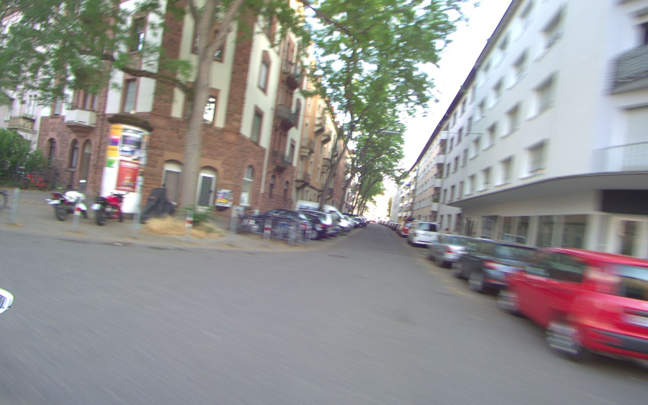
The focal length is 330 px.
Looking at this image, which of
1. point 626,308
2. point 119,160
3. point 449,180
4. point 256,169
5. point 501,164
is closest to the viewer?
point 626,308

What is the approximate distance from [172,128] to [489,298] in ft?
60.3

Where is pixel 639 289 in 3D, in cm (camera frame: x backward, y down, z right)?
(-518, 116, 489)

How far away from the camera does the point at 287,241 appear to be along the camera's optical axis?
1586 centimetres

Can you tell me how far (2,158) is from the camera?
20.6m

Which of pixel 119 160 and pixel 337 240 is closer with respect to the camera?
pixel 119 160

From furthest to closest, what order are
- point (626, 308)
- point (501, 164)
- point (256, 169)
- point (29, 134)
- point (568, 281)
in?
point (29, 134) > point (256, 169) > point (501, 164) > point (568, 281) > point (626, 308)

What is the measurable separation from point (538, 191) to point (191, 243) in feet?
41.3

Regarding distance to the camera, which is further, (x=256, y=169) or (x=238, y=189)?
(x=256, y=169)

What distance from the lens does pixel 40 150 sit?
25950 mm

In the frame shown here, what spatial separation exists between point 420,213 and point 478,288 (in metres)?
49.0

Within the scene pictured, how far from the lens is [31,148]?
73.6ft

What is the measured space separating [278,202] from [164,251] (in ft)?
71.1

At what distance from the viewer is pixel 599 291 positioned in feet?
14.7

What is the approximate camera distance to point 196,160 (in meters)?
13.1

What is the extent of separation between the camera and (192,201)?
42.9 ft

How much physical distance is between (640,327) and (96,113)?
88.8ft

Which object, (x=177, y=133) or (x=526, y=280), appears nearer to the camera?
(x=526, y=280)

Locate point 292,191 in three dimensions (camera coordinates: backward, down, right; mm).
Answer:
(-35146, -2071, -3457)

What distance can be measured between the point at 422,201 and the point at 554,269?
52.4m

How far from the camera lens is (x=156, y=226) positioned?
12.1 meters

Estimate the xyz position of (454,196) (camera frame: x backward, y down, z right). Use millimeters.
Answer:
(-31351, -1395, 12130)

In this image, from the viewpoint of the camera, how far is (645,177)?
26.2 ft
